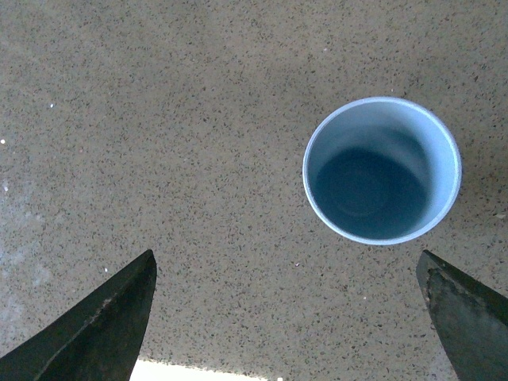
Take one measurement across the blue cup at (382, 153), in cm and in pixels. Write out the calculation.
Actual span ≈ 7.6 cm
Edges: (382, 97), (382, 244)
Span in the image = 244 - 97 = 147 px
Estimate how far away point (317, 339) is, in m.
0.26
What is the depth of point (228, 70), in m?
0.30
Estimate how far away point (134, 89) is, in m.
0.33
